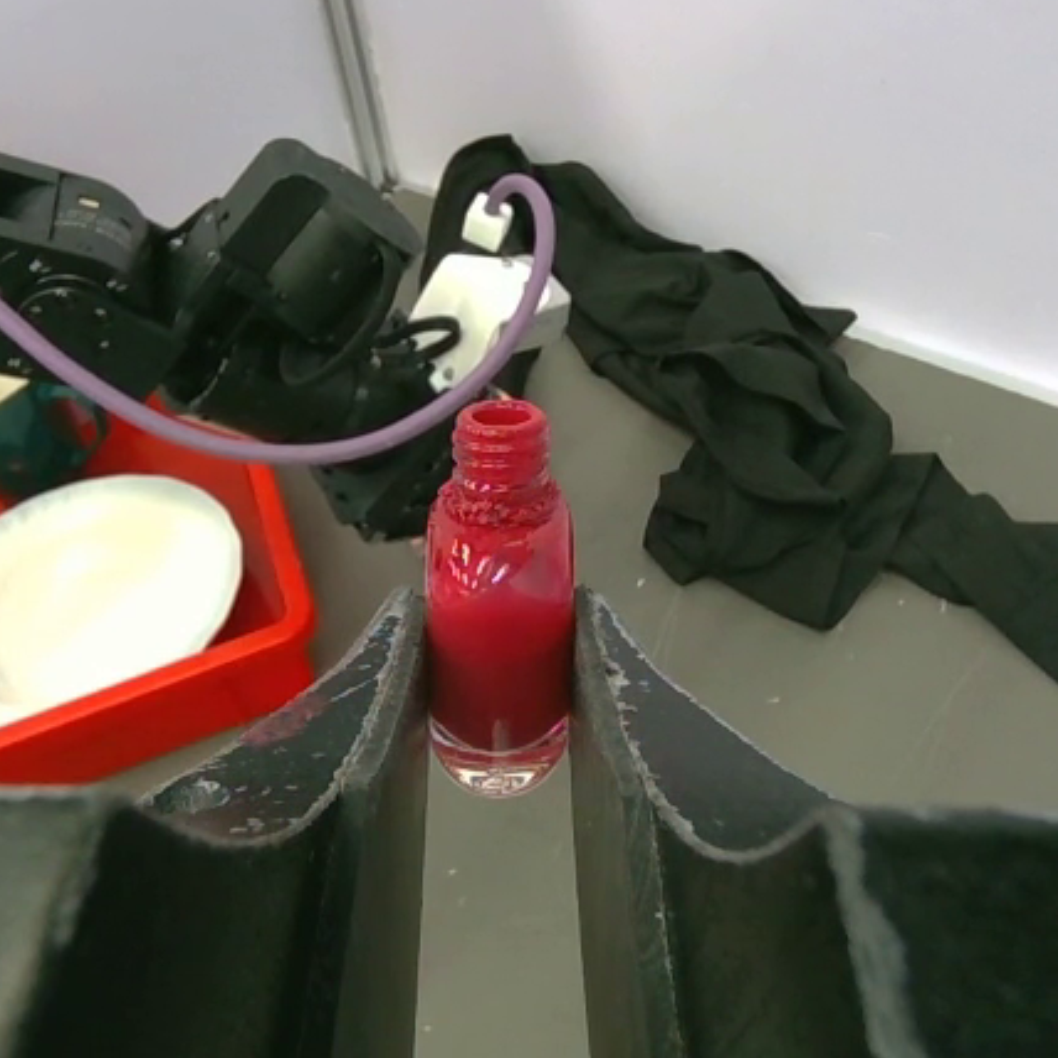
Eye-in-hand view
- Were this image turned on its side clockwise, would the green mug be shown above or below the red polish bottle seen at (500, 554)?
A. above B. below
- A.
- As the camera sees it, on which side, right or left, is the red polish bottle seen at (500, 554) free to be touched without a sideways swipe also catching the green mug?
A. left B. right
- B.
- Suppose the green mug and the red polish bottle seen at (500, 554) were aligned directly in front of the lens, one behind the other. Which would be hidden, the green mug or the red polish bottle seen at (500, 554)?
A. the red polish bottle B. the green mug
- B.
